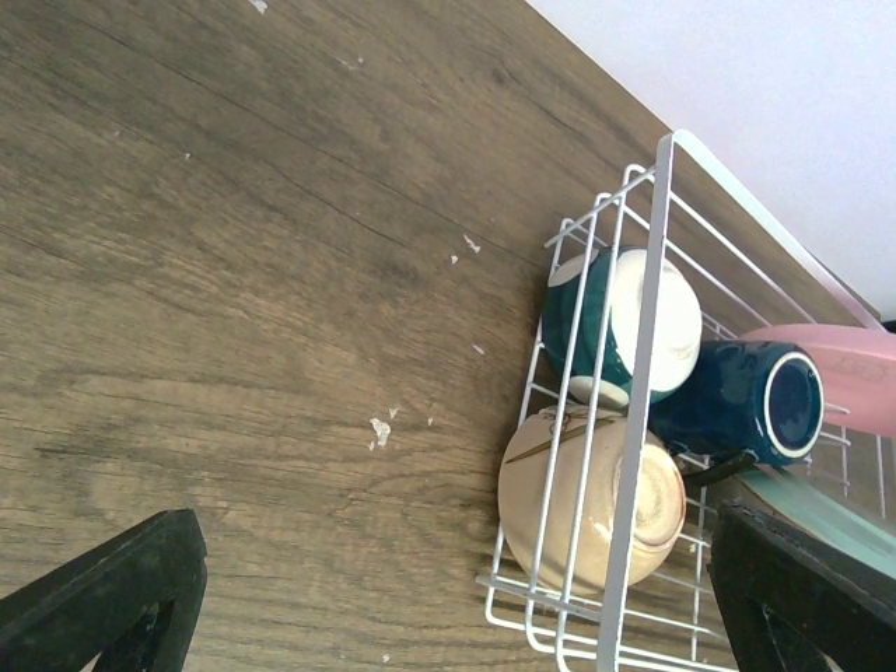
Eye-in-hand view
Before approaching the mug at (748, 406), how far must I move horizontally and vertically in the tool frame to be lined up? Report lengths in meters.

0.187 m to the right, then 0.112 m down.

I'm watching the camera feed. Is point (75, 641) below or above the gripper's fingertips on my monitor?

Below.

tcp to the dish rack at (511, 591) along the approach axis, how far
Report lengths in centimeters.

13.2 cm.

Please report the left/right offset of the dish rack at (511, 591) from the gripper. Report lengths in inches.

1.2 in to the right.

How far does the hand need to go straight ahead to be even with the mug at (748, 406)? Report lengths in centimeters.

22.5 cm.

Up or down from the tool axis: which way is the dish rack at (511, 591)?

Down.

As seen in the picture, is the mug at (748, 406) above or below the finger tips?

Above.

